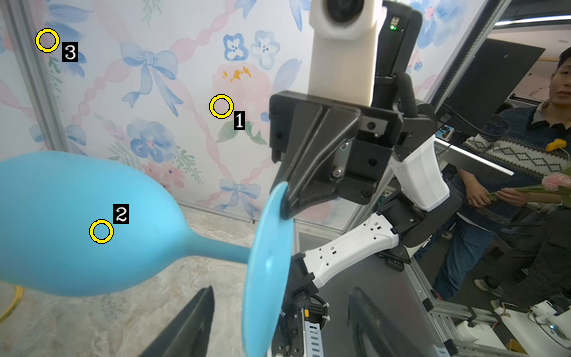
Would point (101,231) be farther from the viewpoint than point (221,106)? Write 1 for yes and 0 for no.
0
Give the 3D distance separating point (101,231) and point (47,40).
Point (47,40) lies at a distance from point (101,231) of about 0.718 m.
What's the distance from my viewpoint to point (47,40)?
Point (47,40) sits 0.495 m from the camera.
